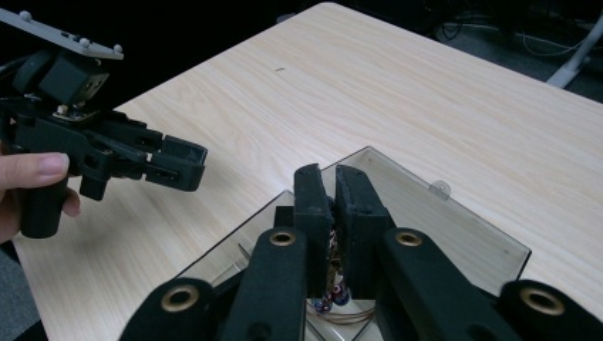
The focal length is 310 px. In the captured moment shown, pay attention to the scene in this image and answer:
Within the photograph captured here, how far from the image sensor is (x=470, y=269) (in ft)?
0.876

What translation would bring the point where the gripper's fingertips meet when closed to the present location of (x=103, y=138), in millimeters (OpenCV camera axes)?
(-147, -29, 103)

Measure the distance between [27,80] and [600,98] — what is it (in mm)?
1762

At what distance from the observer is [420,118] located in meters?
0.384

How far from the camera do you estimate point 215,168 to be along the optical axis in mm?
355

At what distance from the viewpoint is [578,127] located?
360mm

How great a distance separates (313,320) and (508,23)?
1.651 metres

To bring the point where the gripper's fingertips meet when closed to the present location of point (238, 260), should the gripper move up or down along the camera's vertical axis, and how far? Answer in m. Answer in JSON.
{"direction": "down", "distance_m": 0.076}

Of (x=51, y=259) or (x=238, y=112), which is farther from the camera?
(x=238, y=112)

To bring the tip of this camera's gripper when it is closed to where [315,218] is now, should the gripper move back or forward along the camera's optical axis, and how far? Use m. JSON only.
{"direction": "back", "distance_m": 0.047}

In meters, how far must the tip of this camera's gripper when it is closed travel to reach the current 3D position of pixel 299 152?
0.251

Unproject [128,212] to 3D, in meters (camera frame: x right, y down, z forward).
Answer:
(-0.182, 0.045, 0.325)

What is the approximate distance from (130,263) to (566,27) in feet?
6.757

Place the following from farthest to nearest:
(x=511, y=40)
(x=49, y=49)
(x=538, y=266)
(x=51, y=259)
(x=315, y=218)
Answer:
(x=511, y=40), (x=51, y=259), (x=538, y=266), (x=49, y=49), (x=315, y=218)

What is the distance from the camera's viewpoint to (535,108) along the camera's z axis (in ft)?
1.255

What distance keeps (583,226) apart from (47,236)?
46.3 cm

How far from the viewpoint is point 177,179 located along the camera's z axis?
237mm

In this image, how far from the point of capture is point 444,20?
64.24 inches

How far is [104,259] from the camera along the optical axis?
29.4cm

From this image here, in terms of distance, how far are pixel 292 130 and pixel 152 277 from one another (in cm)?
22.0

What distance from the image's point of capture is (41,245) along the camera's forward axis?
30.9 centimetres

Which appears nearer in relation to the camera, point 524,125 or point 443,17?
point 524,125

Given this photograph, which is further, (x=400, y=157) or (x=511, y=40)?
(x=511, y=40)

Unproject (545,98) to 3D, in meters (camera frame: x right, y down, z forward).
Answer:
(0.313, -0.092, 0.392)

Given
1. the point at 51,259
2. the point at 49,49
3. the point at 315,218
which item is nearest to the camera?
the point at 315,218

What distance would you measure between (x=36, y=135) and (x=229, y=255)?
16.2 cm

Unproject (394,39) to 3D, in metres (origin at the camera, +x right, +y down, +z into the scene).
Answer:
(0.152, -0.213, 0.498)
